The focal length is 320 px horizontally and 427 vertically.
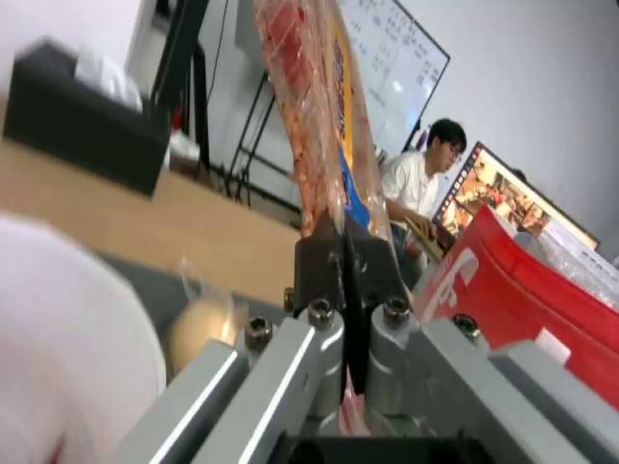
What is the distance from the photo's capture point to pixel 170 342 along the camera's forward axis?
316 mm

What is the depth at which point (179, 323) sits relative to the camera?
32.2 cm

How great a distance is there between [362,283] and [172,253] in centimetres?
42.6

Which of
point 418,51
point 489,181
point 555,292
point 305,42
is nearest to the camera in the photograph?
point 305,42

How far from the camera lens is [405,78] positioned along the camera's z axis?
316.0 centimetres

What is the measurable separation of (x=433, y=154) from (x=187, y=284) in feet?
7.02

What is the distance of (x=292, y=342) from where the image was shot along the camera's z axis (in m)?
0.08

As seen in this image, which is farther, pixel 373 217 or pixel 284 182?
pixel 284 182

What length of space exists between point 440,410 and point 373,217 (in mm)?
85

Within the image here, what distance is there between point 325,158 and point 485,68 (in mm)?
3933

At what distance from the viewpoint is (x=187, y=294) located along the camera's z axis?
1.374 ft

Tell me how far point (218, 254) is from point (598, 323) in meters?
0.48

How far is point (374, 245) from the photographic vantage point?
0.403 ft

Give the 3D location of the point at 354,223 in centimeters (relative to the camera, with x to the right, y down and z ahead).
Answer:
(2.0, -0.3, 13.8)

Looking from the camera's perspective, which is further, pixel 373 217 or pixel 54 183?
pixel 54 183

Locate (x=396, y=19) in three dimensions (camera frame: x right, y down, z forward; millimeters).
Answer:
(800, -1474, 2868)

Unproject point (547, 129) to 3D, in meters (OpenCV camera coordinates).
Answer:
(2.961, -0.966, 3.868)

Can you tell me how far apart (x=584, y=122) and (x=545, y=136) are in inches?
20.87

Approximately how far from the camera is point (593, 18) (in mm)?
3402

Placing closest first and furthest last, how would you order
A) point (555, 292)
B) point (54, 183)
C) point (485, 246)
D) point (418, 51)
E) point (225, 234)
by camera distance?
point (555, 292), point (485, 246), point (54, 183), point (225, 234), point (418, 51)

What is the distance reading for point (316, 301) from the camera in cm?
10.1

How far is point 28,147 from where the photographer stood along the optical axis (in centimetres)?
44.3

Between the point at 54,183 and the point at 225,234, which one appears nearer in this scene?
the point at 54,183
